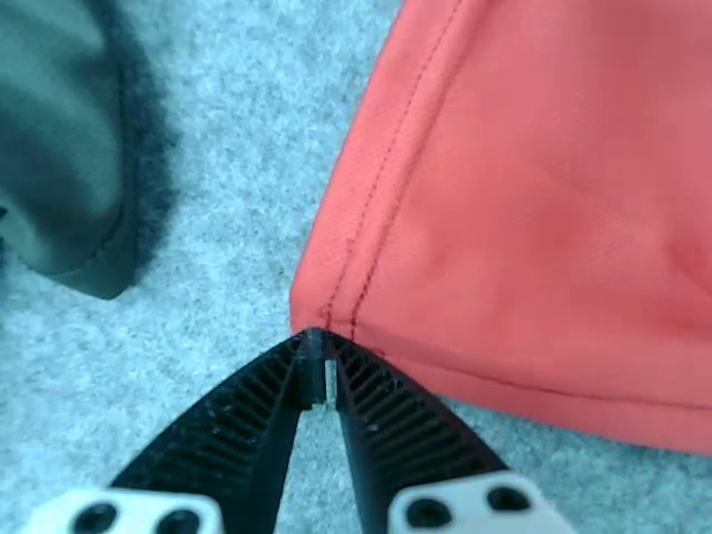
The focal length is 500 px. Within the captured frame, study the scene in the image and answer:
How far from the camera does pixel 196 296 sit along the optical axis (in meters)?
0.12

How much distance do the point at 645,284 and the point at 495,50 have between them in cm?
6.8

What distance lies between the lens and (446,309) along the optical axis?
0.411ft

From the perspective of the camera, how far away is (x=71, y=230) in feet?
0.32

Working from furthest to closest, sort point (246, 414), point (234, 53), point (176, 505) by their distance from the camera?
point (234, 53), point (246, 414), point (176, 505)

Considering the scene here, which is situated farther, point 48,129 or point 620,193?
point 620,193

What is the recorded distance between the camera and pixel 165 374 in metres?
0.13

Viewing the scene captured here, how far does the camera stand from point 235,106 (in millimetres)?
121

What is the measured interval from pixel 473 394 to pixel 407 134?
0.07 meters

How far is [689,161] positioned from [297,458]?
0.405 feet

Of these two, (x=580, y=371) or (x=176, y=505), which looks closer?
(x=176, y=505)

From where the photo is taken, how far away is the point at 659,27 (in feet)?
0.40

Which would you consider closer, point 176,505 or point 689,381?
point 176,505

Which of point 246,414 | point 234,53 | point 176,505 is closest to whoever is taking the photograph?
point 176,505

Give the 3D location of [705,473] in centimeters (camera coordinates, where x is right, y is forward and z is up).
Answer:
(10.0, 13.9, -5.8)

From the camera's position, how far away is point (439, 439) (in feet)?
0.29

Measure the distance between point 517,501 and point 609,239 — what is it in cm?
7.6

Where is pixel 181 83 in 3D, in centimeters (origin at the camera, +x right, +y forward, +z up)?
(-3.8, 11.9, 4.2)

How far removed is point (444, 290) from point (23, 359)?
10.4cm

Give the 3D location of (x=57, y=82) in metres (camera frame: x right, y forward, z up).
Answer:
(-0.054, 0.096, 0.034)

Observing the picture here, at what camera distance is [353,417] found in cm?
9.5

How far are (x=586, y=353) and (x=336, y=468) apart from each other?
0.07m

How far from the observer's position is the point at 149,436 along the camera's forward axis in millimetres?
129
